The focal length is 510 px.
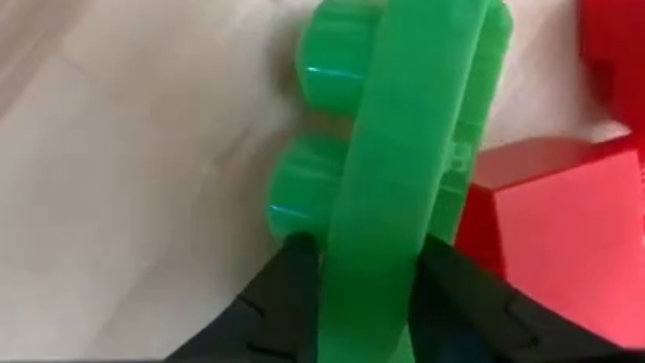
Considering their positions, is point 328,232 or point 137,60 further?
point 137,60

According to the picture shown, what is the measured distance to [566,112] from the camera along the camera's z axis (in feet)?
0.49

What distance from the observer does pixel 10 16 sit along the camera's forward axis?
0.357 feet

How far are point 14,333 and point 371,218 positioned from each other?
0.307 feet

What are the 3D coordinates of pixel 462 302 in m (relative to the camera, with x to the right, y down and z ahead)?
(0.020, 0.017, 0.074)

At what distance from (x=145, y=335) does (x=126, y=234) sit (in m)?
0.03

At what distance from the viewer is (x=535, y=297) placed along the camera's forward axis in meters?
0.12

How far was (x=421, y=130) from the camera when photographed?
9.1 cm

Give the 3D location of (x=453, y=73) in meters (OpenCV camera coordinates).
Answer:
(0.023, -0.019, 0.089)

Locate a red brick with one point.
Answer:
(570, 232)

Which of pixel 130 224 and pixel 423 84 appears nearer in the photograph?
pixel 423 84

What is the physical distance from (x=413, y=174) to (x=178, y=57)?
0.212ft

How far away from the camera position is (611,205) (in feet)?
0.39

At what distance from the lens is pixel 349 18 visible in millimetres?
100

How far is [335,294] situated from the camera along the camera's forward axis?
0.09 m

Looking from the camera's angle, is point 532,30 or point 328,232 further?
point 532,30

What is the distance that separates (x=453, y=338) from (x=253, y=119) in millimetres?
76

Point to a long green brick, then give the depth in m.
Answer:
[404,145], 0.091 m

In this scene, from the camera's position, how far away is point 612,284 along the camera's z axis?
4.80 inches
